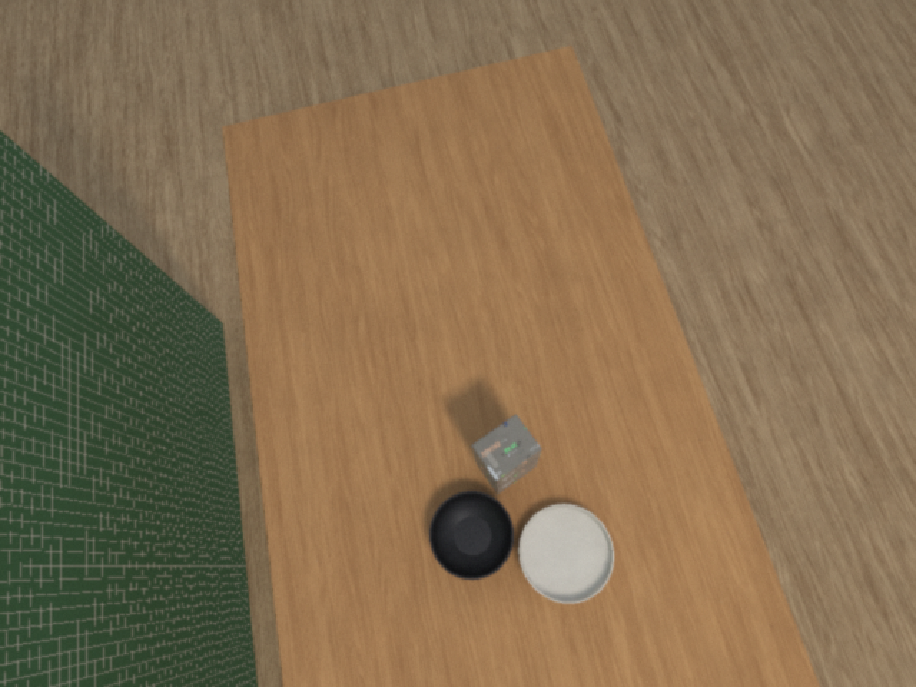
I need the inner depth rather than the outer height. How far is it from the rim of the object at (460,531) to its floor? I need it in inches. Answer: 1
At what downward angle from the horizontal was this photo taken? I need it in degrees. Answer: 70
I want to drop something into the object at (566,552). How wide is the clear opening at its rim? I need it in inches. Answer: 4
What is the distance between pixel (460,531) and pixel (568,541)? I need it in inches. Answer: 5
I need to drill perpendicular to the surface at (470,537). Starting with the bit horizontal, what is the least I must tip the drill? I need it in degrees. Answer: 90
